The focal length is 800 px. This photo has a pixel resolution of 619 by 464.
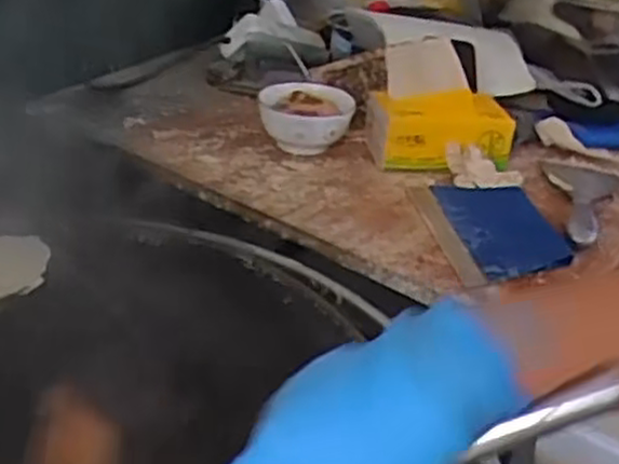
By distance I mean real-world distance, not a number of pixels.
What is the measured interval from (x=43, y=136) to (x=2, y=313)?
0.490 m

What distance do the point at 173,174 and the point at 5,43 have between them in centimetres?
58.3

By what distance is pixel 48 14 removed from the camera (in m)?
1.368

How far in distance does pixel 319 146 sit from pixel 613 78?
445 mm

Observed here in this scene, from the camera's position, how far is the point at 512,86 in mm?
1098

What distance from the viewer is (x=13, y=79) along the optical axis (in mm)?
1408

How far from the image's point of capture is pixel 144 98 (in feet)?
3.871

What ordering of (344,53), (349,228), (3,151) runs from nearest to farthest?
(349,228) → (3,151) → (344,53)

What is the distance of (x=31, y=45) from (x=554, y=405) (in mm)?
1244

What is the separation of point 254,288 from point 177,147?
1.211 ft

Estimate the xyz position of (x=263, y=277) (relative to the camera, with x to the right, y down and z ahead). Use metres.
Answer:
(-0.042, 0.041, 0.725)

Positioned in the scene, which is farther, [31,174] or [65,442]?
[31,174]

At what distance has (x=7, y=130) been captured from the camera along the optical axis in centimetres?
107.3

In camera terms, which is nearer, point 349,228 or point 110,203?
point 349,228

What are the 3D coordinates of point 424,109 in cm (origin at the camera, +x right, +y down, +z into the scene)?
(13.3, -14.3, 93.8)

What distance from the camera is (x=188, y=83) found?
1.210 meters

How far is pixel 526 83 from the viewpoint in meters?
1.099

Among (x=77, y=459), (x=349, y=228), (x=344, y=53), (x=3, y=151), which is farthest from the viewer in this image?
(x=344, y=53)

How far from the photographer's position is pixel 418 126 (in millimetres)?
926

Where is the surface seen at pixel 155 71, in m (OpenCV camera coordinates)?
(-0.235, -0.244, 1.205)

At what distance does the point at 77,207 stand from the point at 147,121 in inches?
6.27

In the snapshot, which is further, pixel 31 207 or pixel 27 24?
pixel 27 24

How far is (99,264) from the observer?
70.8 cm
